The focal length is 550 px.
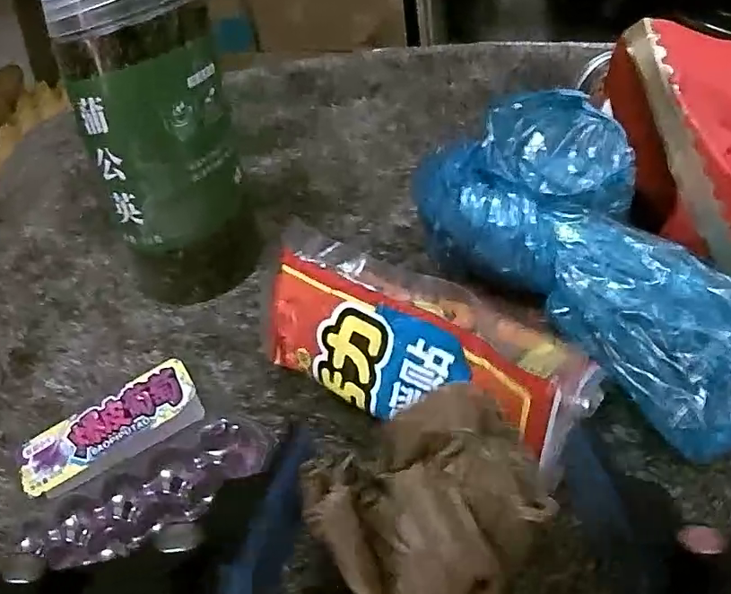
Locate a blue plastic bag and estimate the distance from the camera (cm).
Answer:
(618, 298), 14.0 cm

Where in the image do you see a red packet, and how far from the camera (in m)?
(707, 155), 0.135 m

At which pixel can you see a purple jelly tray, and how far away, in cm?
[134,479], 14.5 cm

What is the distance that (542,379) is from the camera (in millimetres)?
116

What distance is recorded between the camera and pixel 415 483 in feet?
0.335

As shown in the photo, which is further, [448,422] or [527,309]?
[527,309]

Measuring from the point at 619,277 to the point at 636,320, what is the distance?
0.013 metres

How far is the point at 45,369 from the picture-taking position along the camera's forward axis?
193 millimetres

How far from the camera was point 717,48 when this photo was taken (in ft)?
0.488

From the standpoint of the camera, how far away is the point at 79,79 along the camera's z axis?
0.156m

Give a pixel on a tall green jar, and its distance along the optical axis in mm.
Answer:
(142, 110), 163 mm

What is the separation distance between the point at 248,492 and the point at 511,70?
31.7 centimetres

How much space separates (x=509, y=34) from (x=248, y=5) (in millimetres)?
399

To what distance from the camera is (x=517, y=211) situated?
153 mm

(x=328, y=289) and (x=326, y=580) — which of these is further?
(x=328, y=289)

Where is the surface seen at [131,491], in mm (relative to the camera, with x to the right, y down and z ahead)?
(-68, 54, 142)

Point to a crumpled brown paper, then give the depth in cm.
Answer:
(430,533), 9.8 cm

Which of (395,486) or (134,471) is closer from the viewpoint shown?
(395,486)

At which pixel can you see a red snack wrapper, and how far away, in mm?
[421, 353], 136 mm

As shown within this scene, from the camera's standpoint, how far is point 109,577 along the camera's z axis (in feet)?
0.232

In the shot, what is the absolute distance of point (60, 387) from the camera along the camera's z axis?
0.185m

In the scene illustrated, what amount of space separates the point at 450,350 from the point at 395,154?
0.167 meters

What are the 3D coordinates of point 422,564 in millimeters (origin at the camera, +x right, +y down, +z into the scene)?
(10, 52, 98)
